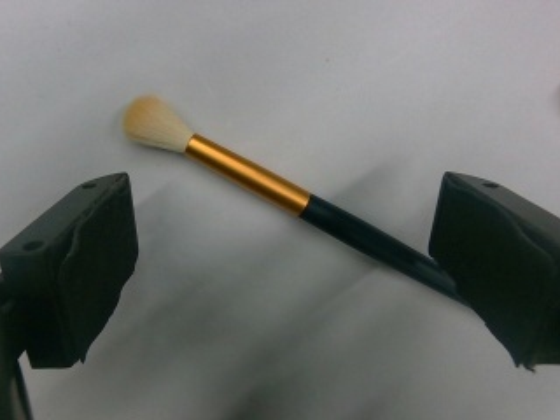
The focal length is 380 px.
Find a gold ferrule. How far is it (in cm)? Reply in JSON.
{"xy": [237, 168], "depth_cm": 10.4}
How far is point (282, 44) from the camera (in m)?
0.109
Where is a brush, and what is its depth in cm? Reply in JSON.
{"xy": [154, 126], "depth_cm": 10.0}
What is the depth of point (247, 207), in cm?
11.1
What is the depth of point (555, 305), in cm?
6.5
